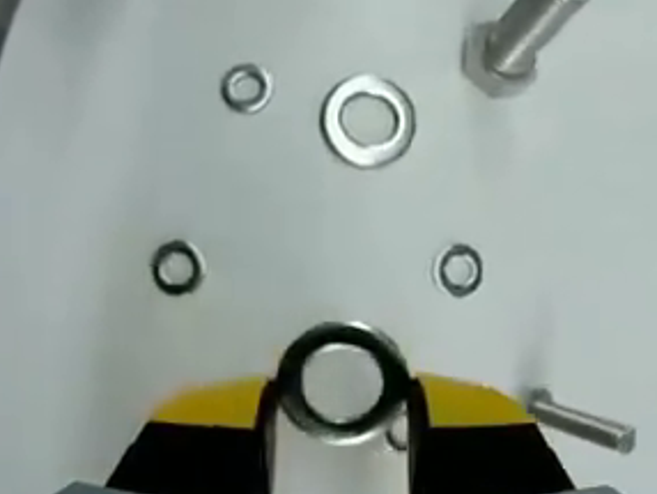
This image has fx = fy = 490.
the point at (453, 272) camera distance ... 17.8 cm
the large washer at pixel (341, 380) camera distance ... 17.0 cm
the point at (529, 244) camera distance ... 18.2 cm
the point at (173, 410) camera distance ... 9.0 cm
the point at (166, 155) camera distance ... 17.2 cm
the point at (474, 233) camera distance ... 18.0 cm
